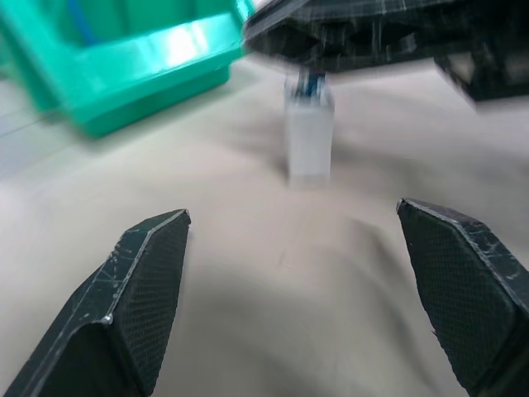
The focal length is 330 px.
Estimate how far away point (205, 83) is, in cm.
19.4
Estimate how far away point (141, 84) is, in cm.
15.5
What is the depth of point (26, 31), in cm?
13.5
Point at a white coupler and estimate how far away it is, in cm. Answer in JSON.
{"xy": [307, 136], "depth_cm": 12.5}
